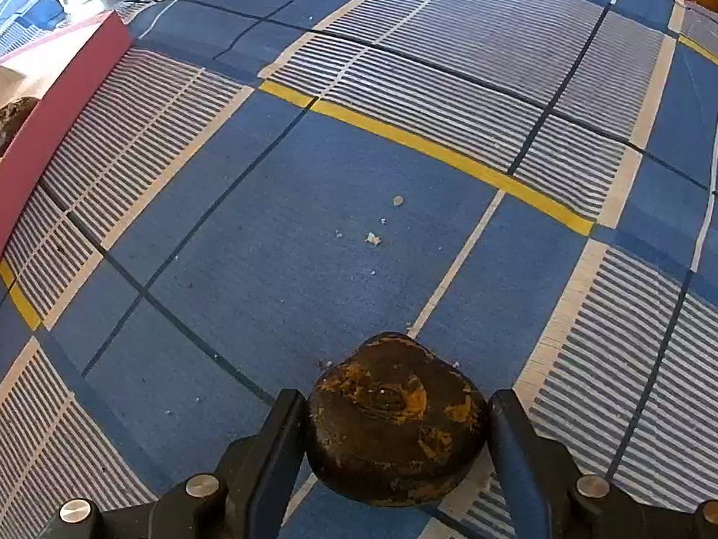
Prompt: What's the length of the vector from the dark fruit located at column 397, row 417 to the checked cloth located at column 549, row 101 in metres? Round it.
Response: Approximately 0.15 m

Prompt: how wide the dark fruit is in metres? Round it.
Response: Approximately 0.05 m

